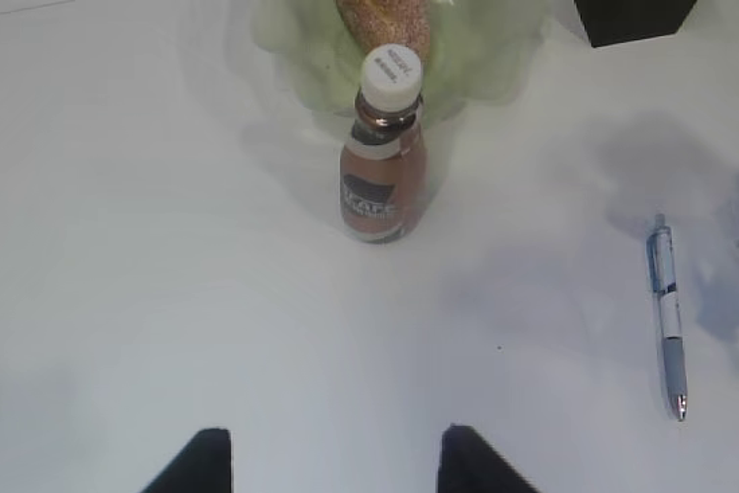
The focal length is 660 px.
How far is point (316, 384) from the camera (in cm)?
45.8
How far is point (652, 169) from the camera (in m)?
0.503
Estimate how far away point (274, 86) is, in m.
0.542
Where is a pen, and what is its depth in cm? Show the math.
Location: (661, 254)
Endpoints: (657, 217), (679, 420)
Size in the image = √((679 − 657)² + (420 − 217)²) = 204 px
True size ≈ 14.9 cm
Depth = focal length × true size ÷ size in the image = 660 × 14.9 ÷ 204 = 48.2 cm
